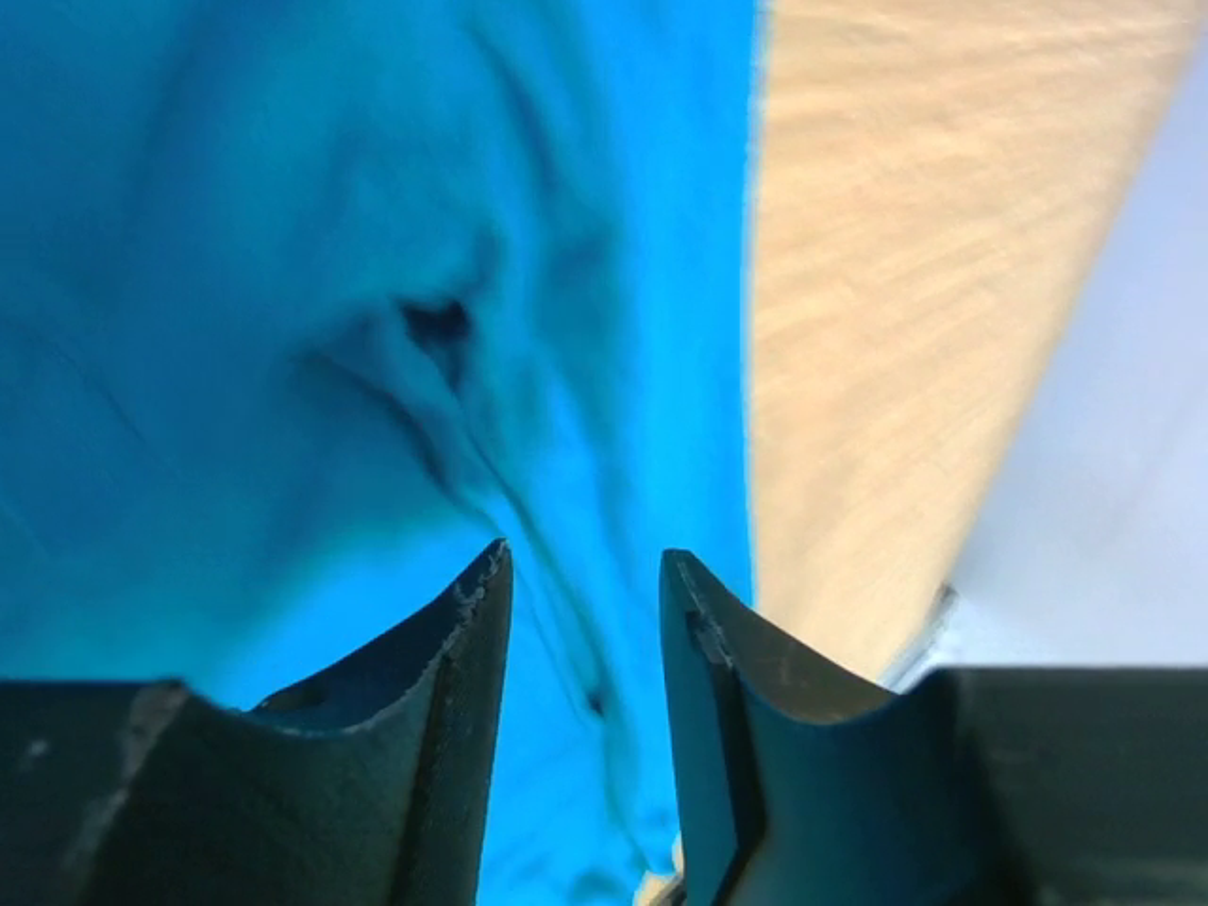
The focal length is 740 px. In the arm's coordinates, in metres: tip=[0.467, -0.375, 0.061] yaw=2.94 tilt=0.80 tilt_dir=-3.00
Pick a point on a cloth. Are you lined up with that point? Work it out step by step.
Cloth: pixel (370, 278)
Going straight down, the gripper lands at: (497, 482)
Offset right in the picture ≈ -0.025 m
Offset up in the picture ≈ 0.059 m
Picture right, in the arm's axes = (cos(yaw), sin(yaw)) = (cos(2.94), sin(2.94)) = (-0.980, 0.200)
Picture up, in the arm's axes = (-sin(yaw), cos(yaw)) = (-0.200, -0.980)
Move = offset right * picture right + offset up * picture up = -0.025 * (-0.980, 0.200) + 0.059 * (-0.200, -0.980) = (0.013, -0.063) m
New position = tip + move = (0.467, -0.375) + (0.013, -0.063) = (0.480, -0.438) m
Distance to move = sqrt(0.013^2 + (-0.063)^2) = 0.064 m
Lined up (within 0.02 m)? 0.064 >= 0.02, so no
